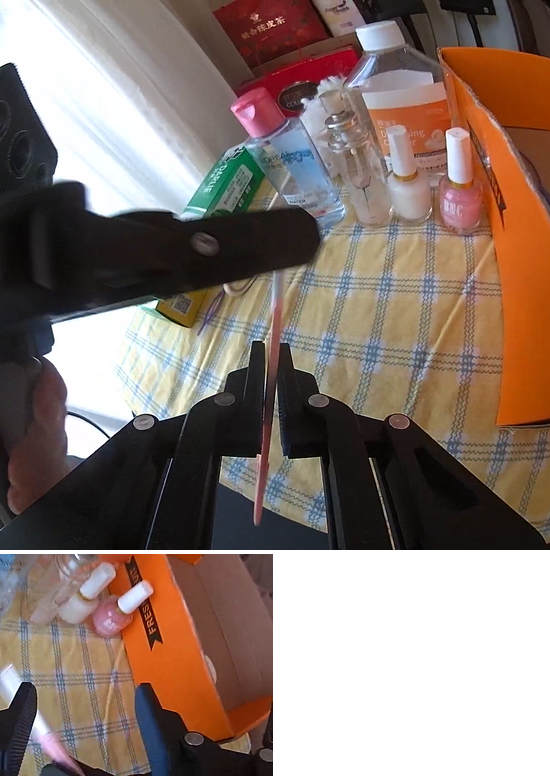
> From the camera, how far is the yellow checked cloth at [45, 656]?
~20.9 centimeters
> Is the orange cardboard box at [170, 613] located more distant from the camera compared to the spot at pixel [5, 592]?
yes
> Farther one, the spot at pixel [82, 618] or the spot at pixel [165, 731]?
the spot at pixel [82, 618]
